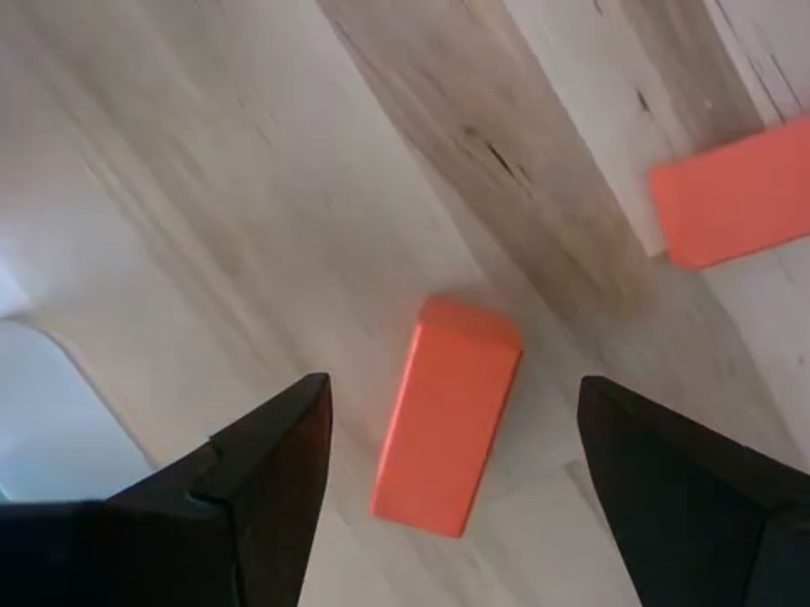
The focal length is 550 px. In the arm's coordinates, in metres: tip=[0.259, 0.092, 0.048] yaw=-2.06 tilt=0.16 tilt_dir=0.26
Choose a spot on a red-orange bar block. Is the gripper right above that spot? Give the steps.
Red-orange bar block: pixel (448, 440)
Going straight down, the gripper lands at: (474, 357)
Offset right in the image ≈ -0.007 m
Offset up in the image ≈ -0.024 m
Image right, in the arm's axes = (cos(yaw), sin(yaw)) = (cos(-2.06), sin(-2.06)) = (-0.470, -0.883)
Image up, in the arm's axes = (-sin(yaw), cos(yaw)) = (0.883, -0.470)
Move = offset right × image right + offset up × image up = -0.007 × (-0.470, -0.883) + (-0.024) × (0.883, -0.470) = (-0.018, 0.017) m
Target = tip + move = (0.259, 0.092) + (-0.018, 0.017) = (0.241, 0.109) m
Distance to move = √((-0.018)² + 0.017²) = 0.025 m
Lined up (within 0.02 m)? 0.025 ≥ 0.02, so no
